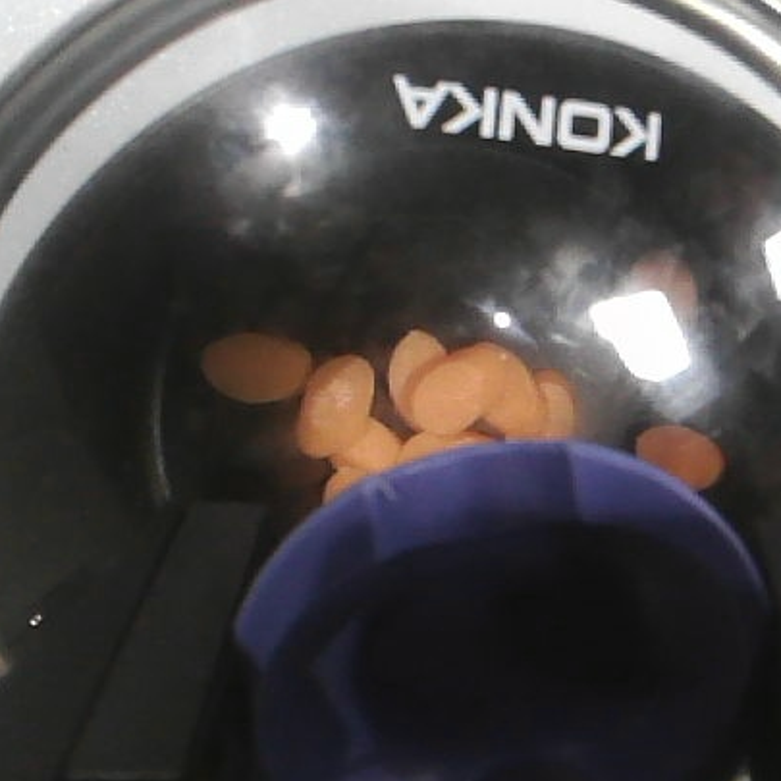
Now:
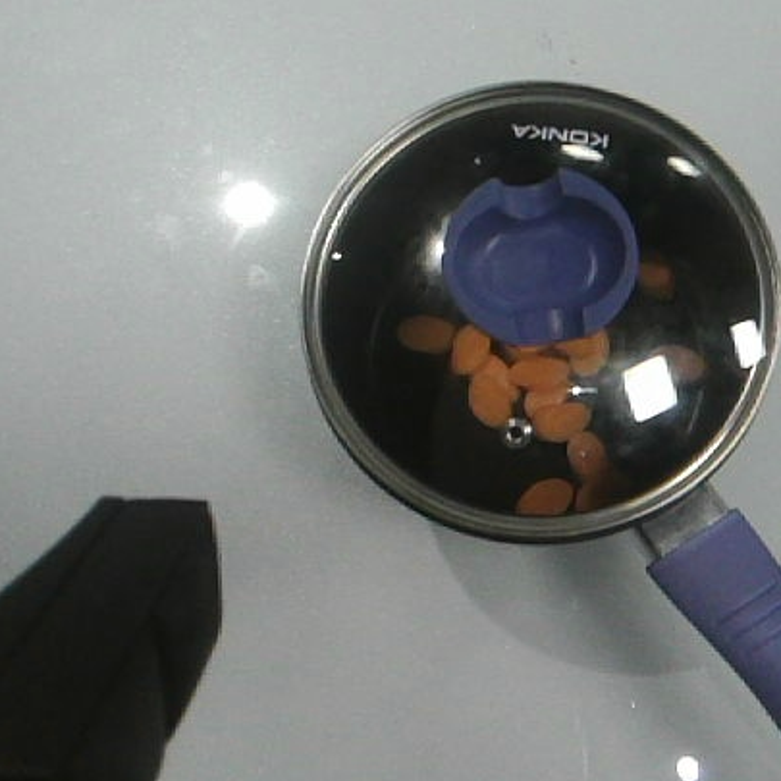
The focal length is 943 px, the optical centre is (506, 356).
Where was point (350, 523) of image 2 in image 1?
hidden
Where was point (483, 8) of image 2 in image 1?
out of view
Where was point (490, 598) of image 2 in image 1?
hidden
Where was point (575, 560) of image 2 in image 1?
hidden
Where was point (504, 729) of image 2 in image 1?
out of view
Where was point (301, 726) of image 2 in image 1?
out of view
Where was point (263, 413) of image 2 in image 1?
out of view
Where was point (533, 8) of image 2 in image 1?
out of view
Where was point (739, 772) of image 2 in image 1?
out of view
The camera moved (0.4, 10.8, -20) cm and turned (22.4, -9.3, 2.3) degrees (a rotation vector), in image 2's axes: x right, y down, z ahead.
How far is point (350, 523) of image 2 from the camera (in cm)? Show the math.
Same point in image 1: hidden, so can't triangulate
Depth by eye ~ 41.3 cm
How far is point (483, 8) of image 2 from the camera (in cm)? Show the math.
Same point in image 1: out of view, so can't triangulate
Depth by eye ~ 47.5 cm
